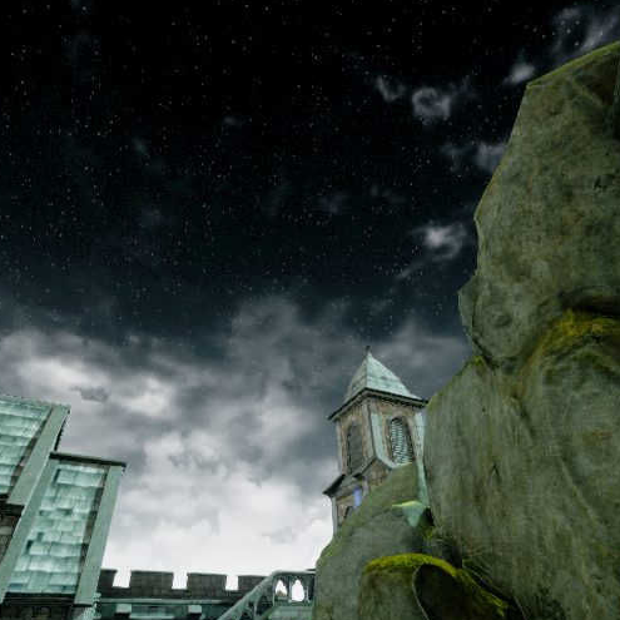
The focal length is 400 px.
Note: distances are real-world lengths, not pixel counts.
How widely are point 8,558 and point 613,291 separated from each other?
20.6m

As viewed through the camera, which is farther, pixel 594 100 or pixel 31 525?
pixel 31 525

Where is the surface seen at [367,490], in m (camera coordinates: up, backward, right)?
(-11.59, -24.98, 3.63)

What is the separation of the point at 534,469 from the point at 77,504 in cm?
2063

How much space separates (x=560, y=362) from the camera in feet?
10.8

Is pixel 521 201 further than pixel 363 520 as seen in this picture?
No

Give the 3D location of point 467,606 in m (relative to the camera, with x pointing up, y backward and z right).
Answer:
(-2.48, -3.23, 1.30)

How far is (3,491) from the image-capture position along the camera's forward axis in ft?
50.2

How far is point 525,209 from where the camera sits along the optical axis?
15.3 ft

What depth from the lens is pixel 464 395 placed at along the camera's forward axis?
524cm

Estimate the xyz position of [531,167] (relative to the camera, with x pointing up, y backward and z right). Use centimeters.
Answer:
(157, -473, 247)

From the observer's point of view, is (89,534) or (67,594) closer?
(67,594)

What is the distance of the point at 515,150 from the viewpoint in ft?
16.7

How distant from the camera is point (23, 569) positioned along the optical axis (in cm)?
1445

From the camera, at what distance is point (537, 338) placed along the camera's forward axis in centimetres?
401

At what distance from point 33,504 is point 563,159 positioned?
21803 millimetres

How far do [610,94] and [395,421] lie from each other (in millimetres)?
27406

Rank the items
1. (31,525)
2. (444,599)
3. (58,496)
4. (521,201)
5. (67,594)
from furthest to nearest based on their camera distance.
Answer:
(58,496), (31,525), (67,594), (521,201), (444,599)

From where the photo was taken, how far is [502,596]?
3561 millimetres

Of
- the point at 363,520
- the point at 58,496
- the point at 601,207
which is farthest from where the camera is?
the point at 58,496

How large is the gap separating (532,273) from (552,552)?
8.73 feet

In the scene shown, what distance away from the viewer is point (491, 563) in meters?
3.87

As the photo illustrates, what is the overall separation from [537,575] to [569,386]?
1.53 m
